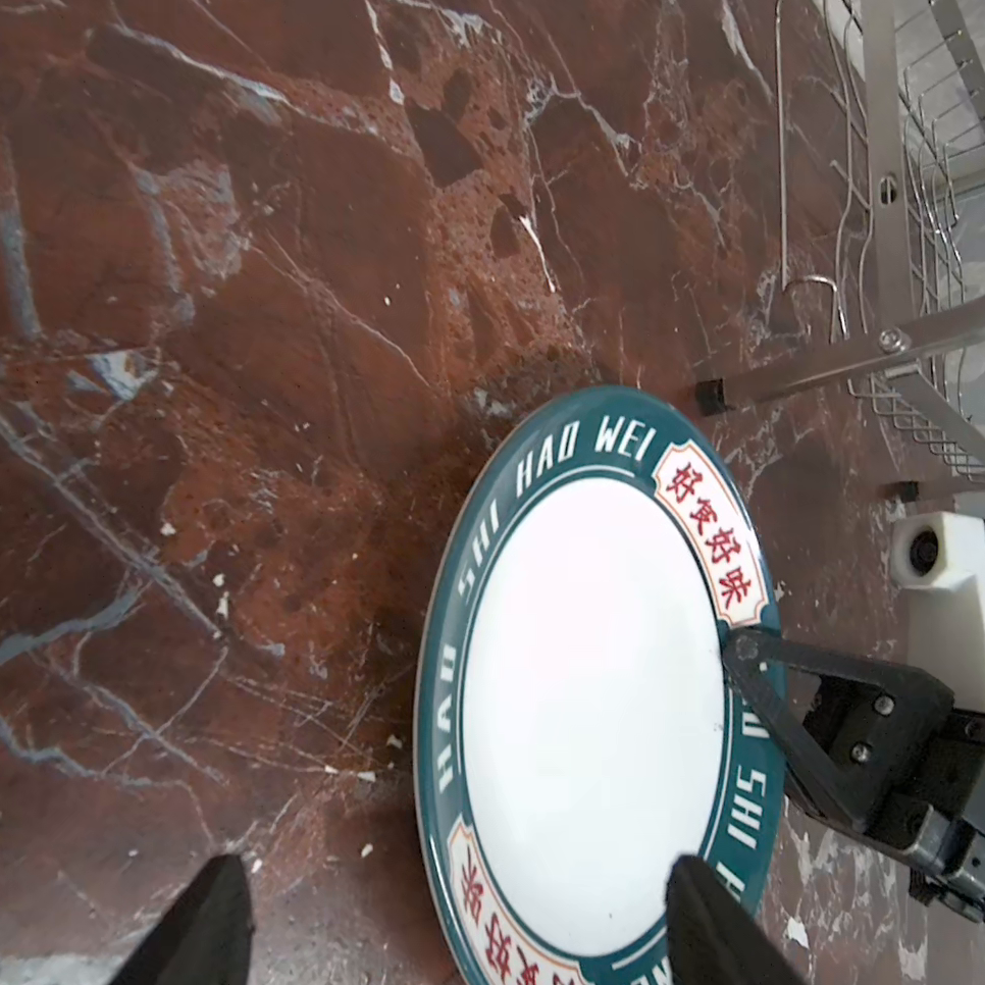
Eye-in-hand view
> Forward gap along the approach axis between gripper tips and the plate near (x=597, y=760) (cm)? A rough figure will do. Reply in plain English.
That'd be 11 cm.
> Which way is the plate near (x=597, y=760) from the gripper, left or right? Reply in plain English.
Right, that's it.
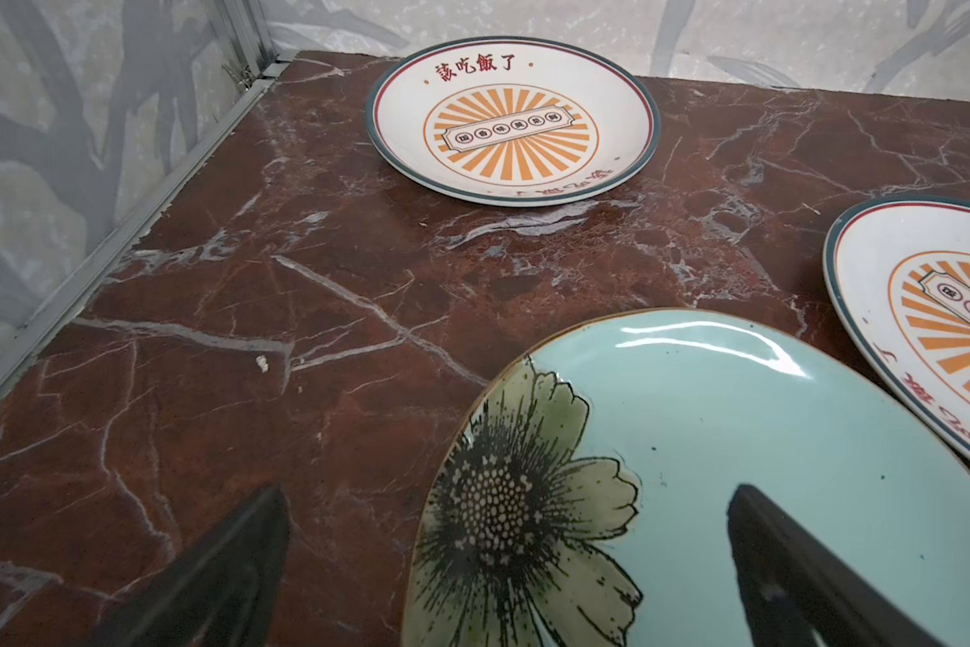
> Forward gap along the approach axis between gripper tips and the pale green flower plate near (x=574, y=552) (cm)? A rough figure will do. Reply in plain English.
That'd be 3 cm.
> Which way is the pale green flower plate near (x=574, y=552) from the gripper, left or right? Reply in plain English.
Right, that's it.
